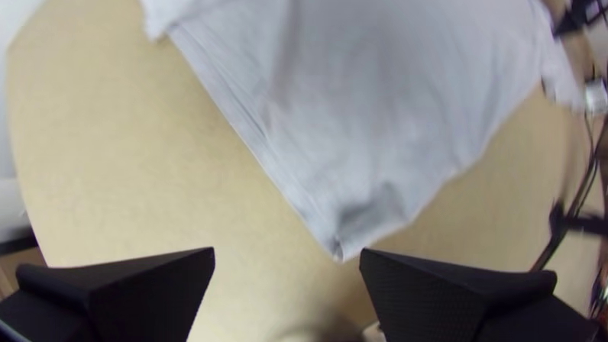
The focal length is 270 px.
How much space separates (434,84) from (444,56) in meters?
0.043

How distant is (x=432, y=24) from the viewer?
0.245 m

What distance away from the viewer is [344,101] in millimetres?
228

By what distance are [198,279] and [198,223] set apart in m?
0.131

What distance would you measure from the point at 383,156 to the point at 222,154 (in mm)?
139

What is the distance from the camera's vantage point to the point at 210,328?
201 mm

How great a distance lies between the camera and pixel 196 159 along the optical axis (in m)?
0.214

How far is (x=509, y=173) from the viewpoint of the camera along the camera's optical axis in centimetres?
24.0

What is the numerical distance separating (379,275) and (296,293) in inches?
5.48

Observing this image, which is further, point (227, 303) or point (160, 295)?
point (227, 303)

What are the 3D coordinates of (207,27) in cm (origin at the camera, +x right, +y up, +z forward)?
(-9.3, 14.5, 22.3)

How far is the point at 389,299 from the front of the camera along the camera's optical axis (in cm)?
8.4

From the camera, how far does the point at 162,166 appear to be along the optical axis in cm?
21.0

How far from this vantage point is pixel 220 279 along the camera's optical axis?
0.207 meters

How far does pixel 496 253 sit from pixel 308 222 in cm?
22.3

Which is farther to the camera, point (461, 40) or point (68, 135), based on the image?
point (461, 40)

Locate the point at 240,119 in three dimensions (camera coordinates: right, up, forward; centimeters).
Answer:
(-5.4, 4.5, 21.9)

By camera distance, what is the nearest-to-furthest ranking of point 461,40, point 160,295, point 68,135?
1. point 160,295
2. point 68,135
3. point 461,40

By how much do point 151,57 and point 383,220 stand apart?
0.273 m

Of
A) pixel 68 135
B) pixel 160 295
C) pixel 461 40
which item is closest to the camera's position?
pixel 160 295

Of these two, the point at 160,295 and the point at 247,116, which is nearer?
the point at 160,295

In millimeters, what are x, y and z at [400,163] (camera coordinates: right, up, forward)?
(87, 7, 228)

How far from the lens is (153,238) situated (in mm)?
204
